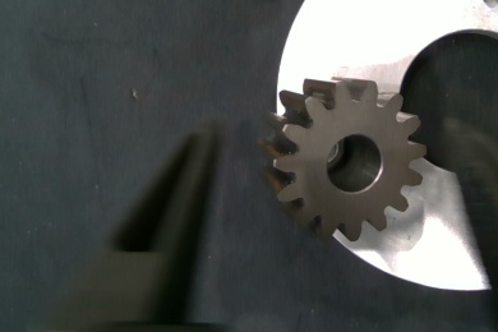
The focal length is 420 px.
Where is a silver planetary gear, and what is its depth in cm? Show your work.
Location: (330, 119)
Opposite edges: (333, 231), (353, 79)
Span in the image = √((353 − 333)² + (231 − 79)²) = 153 px
True span ≈ 4.4 cm
Distance = focal length × true span ÷ span in the image = 420 × 4.4 ÷ 153 = 12.1 cm
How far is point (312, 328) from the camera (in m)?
0.165
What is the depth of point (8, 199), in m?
0.169
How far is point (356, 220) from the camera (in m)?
0.120
